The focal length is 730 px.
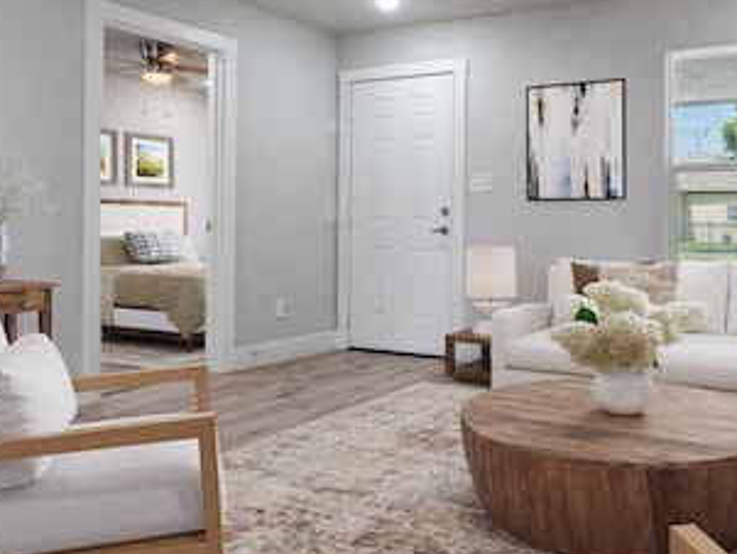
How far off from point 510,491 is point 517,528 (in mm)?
130

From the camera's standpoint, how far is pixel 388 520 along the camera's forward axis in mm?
2599

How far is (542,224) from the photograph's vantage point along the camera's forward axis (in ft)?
16.8

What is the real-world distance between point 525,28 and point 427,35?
2.69 feet

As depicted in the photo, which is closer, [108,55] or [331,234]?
[331,234]

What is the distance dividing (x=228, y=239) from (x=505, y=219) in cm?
195

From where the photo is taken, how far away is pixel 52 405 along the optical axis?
79.9 inches

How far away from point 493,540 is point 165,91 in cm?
728

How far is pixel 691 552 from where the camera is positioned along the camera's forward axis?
110cm

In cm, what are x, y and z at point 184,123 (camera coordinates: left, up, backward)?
(200, 175, -867)

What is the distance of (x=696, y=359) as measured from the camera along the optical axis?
137 inches

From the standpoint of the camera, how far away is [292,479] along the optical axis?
121 inches

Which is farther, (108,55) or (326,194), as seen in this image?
(108,55)

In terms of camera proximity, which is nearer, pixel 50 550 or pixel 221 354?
pixel 50 550

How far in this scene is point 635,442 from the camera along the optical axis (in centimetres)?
220

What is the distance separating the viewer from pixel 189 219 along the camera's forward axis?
8.77 metres

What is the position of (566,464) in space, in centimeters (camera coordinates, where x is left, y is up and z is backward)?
(-59, -55, -212)

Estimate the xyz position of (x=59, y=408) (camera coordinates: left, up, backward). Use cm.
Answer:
(78, -33, -210)

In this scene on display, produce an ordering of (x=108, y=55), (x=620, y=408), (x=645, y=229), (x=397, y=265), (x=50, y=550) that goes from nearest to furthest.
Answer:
(x=50, y=550), (x=620, y=408), (x=645, y=229), (x=397, y=265), (x=108, y=55)

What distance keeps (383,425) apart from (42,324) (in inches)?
67.5

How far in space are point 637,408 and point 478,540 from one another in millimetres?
697

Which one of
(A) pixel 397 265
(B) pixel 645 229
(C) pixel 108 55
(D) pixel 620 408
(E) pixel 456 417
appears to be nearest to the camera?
(D) pixel 620 408

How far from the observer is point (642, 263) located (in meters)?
4.39
